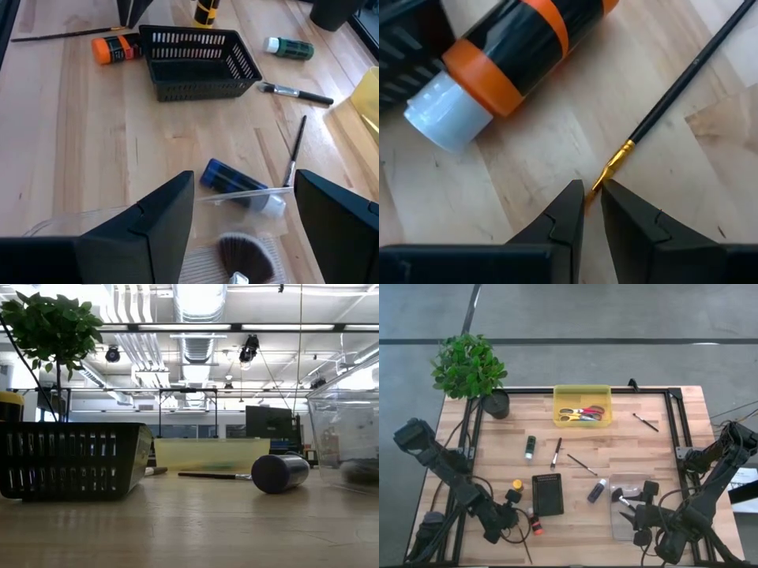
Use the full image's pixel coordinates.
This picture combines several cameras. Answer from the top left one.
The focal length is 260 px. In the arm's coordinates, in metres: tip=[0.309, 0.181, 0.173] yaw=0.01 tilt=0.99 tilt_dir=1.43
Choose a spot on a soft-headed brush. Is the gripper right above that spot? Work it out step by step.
Soft-headed brush: at (245, 254)
Going straight down, the gripper lands at: (195, 263)
Error right in the image ≈ 0.050 m
Error up in the image ≈ 0.008 m
Image right, in the arm's axes = (cos(yaw), sin(yaw)) = (cos(0.01), sin(0.01)) = (1.000, 0.010)
Image up, in the arm's axes = (-sin(yaw), cos(yaw)) = (-0.010, 1.000)
Move = error right × image right + error up × image up = 0.050 × (1.000, 0.010) + 0.008 × (-0.010, 1.000) = (0.050, 0.009) m
New position = tip + move = (0.309, 0.181) + (0.050, 0.009) = (0.359, 0.190) m
Length of the move = √(0.050² + 0.009²) = 0.051 m
Lined up (within 0.02 m)? 0.051 ≥ 0.02, so no
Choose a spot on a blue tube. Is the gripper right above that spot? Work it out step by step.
Blue tube: at (239, 187)
Going straight down, the gripper lands at: (195, 263)
Error right in the image ≈ 0.041 m
Error up in the image ≈ 0.076 m
Image right, in the arm's axes = (cos(yaw), sin(yaw)) = (cos(0.01), sin(0.01)) = (1.000, 0.010)
Image up, in the arm's axes = (-sin(yaw), cos(yaw)) = (-0.010, 1.000)
Move = error right × image right + error up × image up = 0.041 × (1.000, 0.010) + 0.076 × (-0.010, 1.000) = (0.040, 0.076) m
New position = tip + move = (0.309, 0.181) + (0.040, 0.076) = (0.349, 0.257) m
Length of the move = √(0.040² + 0.076²) = 0.086 m
Lined up (within 0.02 m)? 0.086 ≥ 0.02, so no
